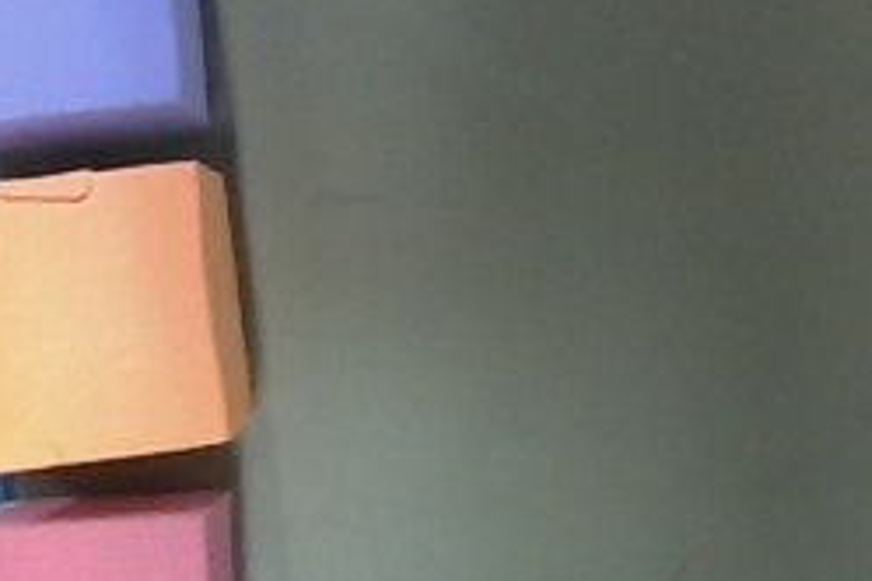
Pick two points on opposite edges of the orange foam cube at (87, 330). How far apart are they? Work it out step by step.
Physical size ≈ 6.2 cm
Opposite edges: (66, 172), (105, 464)
Apparent size = √((105 - 66)² + (464 - 172)²) = 295 px
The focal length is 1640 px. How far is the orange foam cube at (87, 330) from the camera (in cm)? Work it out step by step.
Distance = focal length × physical size / apparent size = 1640 × 6.2 / 295 = 34.5 cm
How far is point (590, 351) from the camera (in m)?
0.406
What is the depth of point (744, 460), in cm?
41.0
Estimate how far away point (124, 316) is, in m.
0.348
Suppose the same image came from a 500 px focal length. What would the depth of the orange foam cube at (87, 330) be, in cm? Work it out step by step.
Distance = focal length × physical size / apparent size = 500 × 6.2 / 295 = 10.5 cm
